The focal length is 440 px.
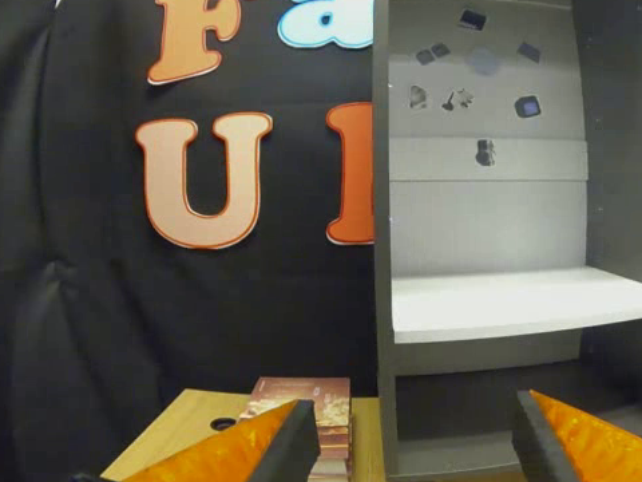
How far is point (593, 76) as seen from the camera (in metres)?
0.549

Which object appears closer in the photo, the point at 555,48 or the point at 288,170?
the point at 555,48

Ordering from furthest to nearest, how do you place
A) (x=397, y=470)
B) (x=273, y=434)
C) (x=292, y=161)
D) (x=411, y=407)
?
(x=292, y=161) > (x=411, y=407) > (x=397, y=470) > (x=273, y=434)

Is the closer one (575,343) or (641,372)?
(641,372)

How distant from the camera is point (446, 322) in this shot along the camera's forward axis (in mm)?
403

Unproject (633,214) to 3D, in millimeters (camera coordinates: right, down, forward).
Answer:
(431, -35, 479)

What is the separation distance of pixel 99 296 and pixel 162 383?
0.934 feet

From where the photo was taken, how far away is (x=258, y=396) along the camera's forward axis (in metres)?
0.668

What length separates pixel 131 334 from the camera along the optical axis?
0.964 meters

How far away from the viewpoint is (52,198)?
879 mm

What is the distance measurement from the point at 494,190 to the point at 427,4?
391mm

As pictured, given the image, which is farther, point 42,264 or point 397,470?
point 42,264

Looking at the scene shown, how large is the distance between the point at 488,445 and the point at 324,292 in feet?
1.624

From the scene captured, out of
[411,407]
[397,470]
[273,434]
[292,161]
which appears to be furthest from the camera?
[292,161]

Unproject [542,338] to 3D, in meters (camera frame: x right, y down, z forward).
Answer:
(0.364, 0.195, 0.636)

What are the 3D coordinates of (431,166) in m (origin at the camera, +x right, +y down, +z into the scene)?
(0.173, -0.133, 0.649)

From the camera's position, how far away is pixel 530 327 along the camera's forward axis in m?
0.377

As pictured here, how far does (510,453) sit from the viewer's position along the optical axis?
1.353 ft

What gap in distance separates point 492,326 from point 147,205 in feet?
2.580

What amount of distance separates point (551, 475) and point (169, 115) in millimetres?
976

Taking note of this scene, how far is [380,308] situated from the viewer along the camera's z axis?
386mm

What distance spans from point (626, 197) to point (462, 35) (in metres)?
0.411

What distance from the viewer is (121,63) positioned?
0.891 meters
